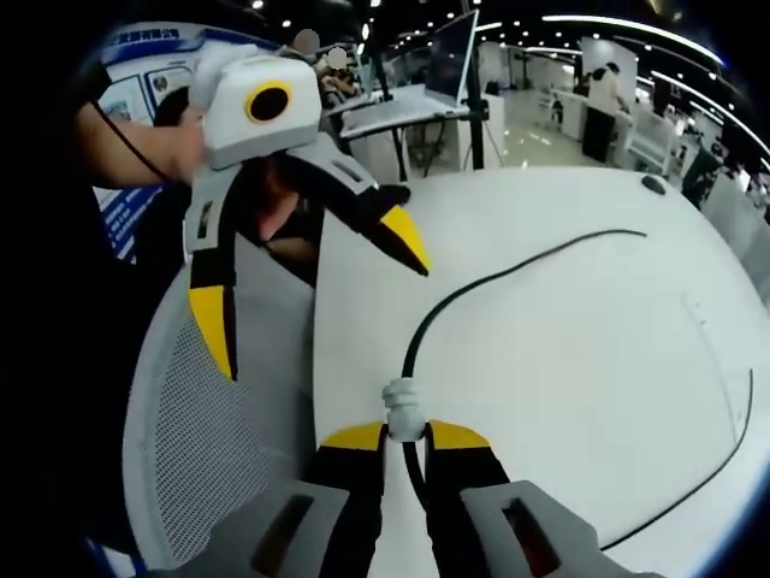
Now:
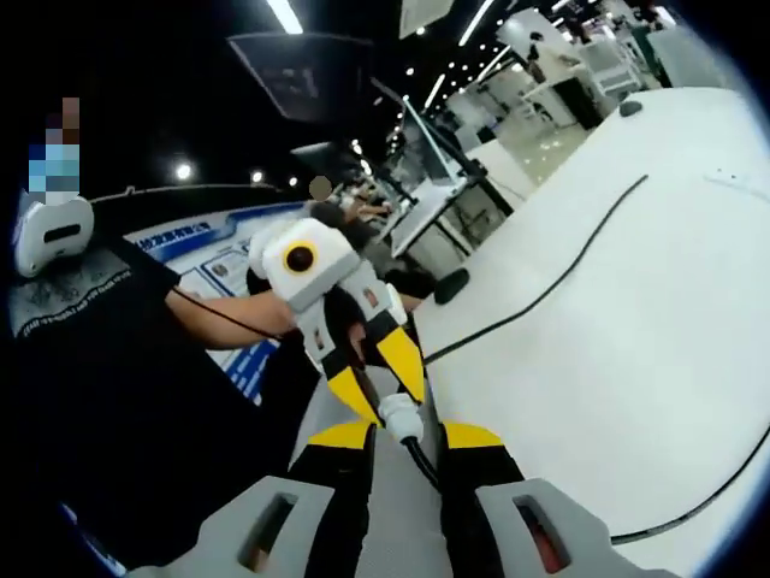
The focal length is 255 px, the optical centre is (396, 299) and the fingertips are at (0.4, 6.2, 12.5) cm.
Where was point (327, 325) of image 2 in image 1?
[223, 209]
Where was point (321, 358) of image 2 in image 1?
[195, 249]
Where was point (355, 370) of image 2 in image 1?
[226, 294]
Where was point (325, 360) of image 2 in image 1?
[198, 254]
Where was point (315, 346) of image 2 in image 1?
[196, 227]
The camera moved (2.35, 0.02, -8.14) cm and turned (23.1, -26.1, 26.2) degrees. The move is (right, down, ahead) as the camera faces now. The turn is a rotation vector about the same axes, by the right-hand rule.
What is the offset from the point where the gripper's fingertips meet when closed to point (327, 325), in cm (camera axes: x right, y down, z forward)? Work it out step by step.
In image 1: (223, 209)
Lens distortion: too large to triangulate
Depth by eye ≈ 19.3 cm
Right of the camera ≈ -5.3 cm
Down from the camera ≈ 2.1 cm
Offset = (right, down, depth) - fingertips = (-5.3, 2.1, 19.3) - (0.4, 6.2, 12.5) = (-5.7, -4.1, 6.8) cm
Between the fingers? no
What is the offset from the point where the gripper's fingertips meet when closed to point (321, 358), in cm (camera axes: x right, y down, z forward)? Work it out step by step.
In image 1: (195, 249)
Lens distortion: noticeable, but triangulation still works here
Corrected for the turn = (195, 249) rotated by (-23.1, 26.1, -26.2) degrees = (353, 408)
Shift in y = 408 - 358 = 50 px
Pixels from centre = 408 - 299 = 109 px
Depth = (focal length * move down - pixels from centre * move ahead) / shift = (255 * 0.02 - 109 * (-8.14)) / 50 = (5.1 - (-887.26)) / 50 = 892.36 / 50 = 17.8 cm
Right of the camera ≈ -5.5 cm
Down from the camera ≈ 4.3 cm
Offset = (right, down, depth) - fingertips = (-5.5, 4.3, 17.8) - (0.4, 6.2, 12.5) = (-5.9, -1.9, 5.3) cm
Between the fingers? no
